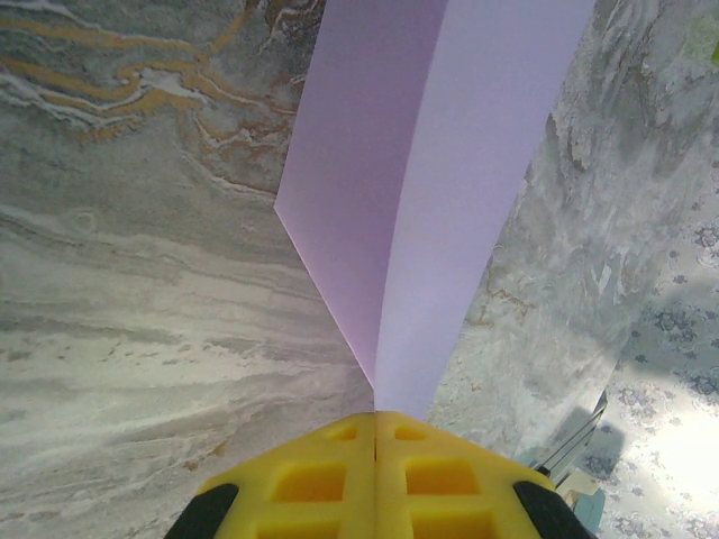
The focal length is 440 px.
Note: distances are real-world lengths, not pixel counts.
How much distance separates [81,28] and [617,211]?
31.0 centimetres

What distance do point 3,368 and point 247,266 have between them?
0.048 metres

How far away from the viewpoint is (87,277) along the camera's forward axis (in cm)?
7.8

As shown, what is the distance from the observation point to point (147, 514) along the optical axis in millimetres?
110

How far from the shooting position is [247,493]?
6.1 cm

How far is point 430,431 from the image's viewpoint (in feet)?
0.261

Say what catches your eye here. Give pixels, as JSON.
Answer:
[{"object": "paper", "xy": [438, 168]}]

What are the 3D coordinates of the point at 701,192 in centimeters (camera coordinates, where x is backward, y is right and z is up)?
(-53.0, 40.9, 9.4)

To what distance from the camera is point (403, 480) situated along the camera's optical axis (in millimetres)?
65

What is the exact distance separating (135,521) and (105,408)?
0.038m

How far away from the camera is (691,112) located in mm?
326

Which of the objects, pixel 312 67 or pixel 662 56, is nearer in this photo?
pixel 312 67

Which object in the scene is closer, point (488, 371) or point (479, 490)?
point (479, 490)

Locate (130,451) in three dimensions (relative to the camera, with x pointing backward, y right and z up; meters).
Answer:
(-0.099, -0.053, -0.041)

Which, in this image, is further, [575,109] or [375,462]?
[575,109]

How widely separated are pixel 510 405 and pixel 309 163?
250mm

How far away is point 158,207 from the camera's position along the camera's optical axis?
82mm

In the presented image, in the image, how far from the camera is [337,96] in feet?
0.309
